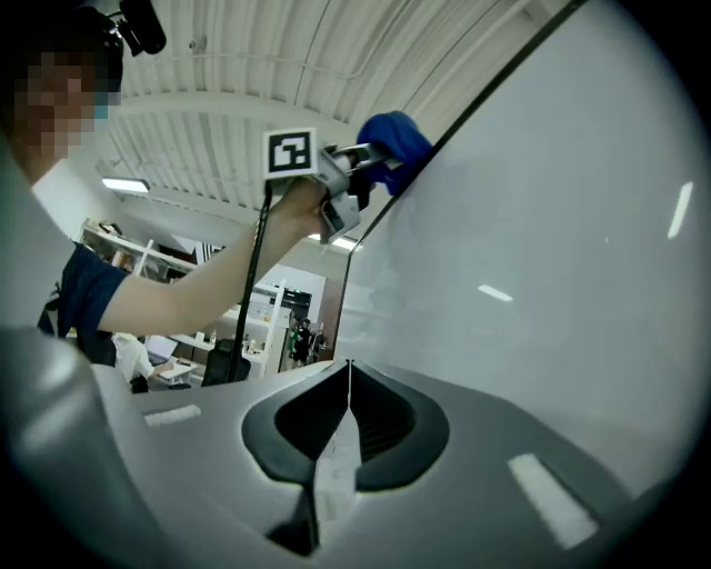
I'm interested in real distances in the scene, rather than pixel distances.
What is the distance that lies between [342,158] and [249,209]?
261.3cm

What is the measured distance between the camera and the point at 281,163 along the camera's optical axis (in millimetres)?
154

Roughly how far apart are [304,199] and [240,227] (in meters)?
2.978

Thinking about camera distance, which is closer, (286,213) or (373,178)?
(286,213)

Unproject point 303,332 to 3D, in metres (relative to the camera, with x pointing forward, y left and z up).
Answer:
(4.351, 1.284, -1.367)

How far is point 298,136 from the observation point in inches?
5.90

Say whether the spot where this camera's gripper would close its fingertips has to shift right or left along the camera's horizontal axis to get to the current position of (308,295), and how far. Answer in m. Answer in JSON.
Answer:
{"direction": "left", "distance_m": 1.601}

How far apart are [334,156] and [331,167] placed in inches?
0.74

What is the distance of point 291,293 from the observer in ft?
19.491

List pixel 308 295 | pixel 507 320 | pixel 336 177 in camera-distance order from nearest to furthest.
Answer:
pixel 507 320 < pixel 336 177 < pixel 308 295

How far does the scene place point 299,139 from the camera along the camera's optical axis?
151 millimetres

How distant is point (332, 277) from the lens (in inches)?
120.15

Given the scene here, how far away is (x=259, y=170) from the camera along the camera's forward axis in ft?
4.856

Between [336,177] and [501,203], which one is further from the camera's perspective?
[336,177]

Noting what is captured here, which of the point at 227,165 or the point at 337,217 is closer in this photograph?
the point at 337,217

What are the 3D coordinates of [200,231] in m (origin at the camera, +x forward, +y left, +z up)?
(2.234, 2.562, 0.858)

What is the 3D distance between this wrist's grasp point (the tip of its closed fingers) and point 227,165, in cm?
228.3

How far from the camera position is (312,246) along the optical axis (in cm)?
276.1

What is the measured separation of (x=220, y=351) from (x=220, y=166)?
2001 millimetres

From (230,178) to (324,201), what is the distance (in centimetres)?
226.9

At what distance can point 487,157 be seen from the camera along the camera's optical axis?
0.311ft

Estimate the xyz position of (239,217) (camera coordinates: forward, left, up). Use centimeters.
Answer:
(227.1, 175.9, 102.1)

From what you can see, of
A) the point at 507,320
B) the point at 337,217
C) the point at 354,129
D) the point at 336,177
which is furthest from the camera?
the point at 354,129

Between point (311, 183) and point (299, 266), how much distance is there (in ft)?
9.107

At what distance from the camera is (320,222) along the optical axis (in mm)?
211

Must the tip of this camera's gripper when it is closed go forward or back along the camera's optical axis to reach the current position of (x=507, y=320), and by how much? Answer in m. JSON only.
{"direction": "back", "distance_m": 0.031}

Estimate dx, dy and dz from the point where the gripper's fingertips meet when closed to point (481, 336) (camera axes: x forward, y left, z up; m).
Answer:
(-0.015, -0.092, 0.018)
